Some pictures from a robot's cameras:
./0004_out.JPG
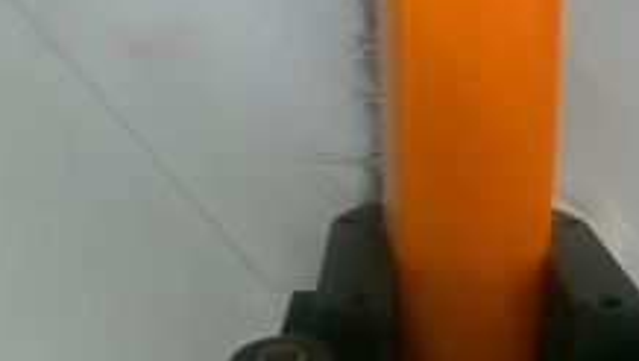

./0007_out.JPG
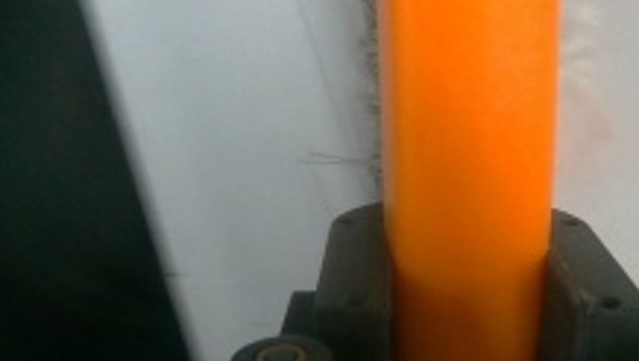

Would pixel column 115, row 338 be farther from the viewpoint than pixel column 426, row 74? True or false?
true
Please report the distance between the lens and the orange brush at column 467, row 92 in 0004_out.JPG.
81mm
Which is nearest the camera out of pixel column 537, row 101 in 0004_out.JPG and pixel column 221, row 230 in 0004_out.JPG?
pixel column 537, row 101 in 0004_out.JPG
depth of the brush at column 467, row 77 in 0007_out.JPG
79mm
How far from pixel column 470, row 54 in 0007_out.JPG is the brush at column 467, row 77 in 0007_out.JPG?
3mm
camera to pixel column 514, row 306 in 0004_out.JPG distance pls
85mm
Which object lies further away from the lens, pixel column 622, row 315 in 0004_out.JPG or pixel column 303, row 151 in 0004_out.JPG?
pixel column 303, row 151 in 0004_out.JPG
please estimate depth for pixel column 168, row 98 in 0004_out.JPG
175mm
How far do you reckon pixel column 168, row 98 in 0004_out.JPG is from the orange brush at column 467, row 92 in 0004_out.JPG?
111mm
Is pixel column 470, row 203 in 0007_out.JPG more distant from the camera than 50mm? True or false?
true
